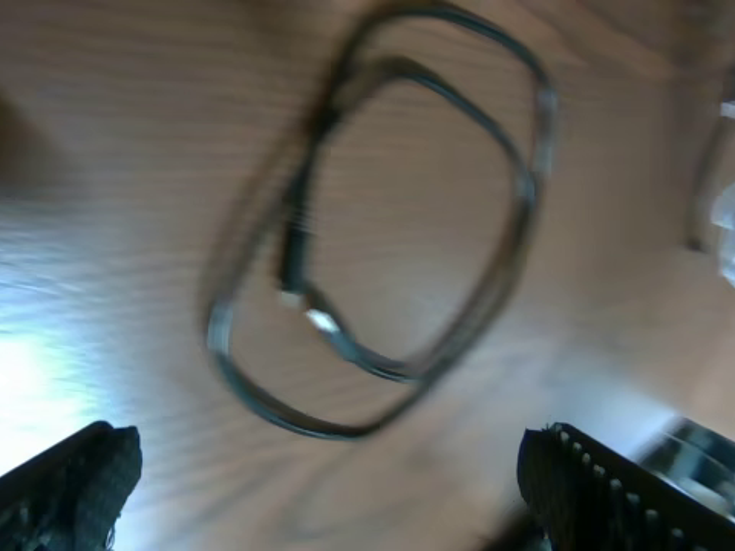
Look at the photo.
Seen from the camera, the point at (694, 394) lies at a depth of 82.7 centimeters.
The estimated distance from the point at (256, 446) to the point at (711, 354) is 82.3 centimeters.
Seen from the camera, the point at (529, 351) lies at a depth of 34.9 centimeters.
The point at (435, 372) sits 27.7 centimeters from the camera.
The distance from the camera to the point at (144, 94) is 12.8 centimeters.
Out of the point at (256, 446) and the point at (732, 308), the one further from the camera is the point at (732, 308).
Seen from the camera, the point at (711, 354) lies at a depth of 79.4 centimeters.
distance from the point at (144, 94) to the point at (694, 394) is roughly 94.0 centimeters
